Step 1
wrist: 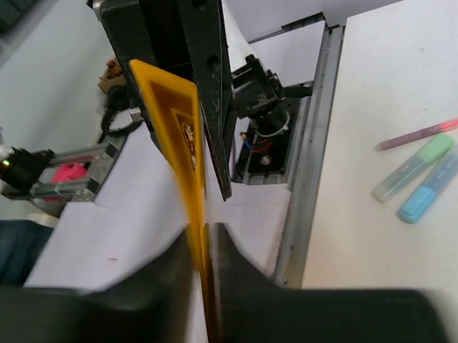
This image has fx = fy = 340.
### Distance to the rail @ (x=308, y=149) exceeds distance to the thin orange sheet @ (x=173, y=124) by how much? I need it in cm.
47.0 centimetres

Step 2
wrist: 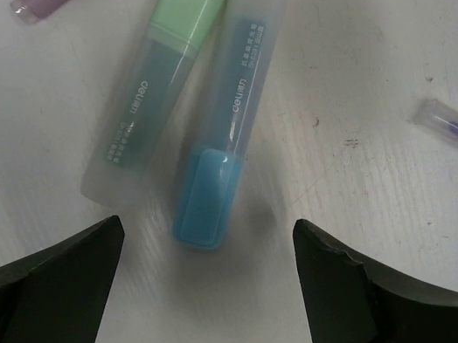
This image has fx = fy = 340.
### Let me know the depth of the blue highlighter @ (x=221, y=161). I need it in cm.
14.4 centimetres

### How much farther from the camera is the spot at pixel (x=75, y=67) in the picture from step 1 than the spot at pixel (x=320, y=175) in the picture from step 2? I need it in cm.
233.3 centimetres

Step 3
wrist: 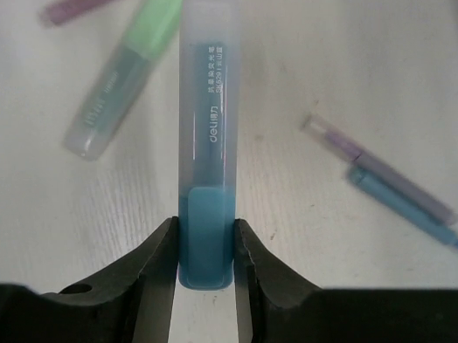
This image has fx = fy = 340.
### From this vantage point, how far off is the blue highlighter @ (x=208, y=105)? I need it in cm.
12.8 centimetres

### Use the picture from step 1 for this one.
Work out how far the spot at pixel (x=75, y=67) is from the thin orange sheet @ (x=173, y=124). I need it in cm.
273.1 centimetres

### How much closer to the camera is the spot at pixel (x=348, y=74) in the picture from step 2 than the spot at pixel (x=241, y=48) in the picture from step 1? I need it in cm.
36.3 centimetres

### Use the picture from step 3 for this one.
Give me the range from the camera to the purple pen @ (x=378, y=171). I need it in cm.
22.7 centimetres

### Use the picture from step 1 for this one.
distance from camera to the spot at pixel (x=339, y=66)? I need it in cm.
65.1 centimetres

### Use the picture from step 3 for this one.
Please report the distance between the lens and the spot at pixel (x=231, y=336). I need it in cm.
22.4 centimetres

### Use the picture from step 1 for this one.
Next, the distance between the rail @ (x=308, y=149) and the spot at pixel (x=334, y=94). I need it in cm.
11.7 centimetres

